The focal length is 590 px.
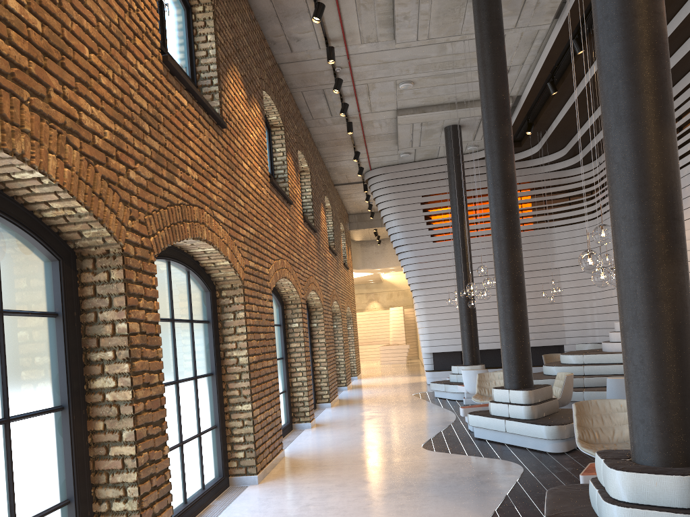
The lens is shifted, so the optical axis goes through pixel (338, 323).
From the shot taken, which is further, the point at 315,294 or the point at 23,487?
the point at 315,294

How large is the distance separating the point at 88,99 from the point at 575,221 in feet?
44.9

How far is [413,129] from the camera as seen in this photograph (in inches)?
518

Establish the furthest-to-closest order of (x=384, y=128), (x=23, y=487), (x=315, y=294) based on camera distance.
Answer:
(x=384, y=128), (x=315, y=294), (x=23, y=487)

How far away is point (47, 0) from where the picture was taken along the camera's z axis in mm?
3119

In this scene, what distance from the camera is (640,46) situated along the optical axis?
3284mm

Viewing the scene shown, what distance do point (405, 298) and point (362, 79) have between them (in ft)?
87.7

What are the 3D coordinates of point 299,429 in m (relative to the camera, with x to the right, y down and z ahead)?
(-0.67, 1.85, 10.32)

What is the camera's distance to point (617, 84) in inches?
132

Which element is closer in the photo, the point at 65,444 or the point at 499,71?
the point at 65,444

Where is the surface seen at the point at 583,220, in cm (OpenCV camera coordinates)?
(611, -255, 1477)

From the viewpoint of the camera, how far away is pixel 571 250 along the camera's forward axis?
15012 millimetres

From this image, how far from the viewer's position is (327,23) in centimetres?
871

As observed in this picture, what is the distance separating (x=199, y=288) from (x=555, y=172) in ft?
39.7

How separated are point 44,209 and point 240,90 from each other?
442cm

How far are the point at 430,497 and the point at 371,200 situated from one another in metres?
16.1

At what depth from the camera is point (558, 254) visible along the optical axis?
1521 centimetres

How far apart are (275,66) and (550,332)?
9.69 m

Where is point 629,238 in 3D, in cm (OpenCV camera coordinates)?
(164, -47, 334)

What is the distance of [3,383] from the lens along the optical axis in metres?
3.09

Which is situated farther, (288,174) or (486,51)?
(288,174)

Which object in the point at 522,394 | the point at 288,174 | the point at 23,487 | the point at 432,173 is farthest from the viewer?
the point at 432,173

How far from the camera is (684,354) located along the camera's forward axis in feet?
10.6
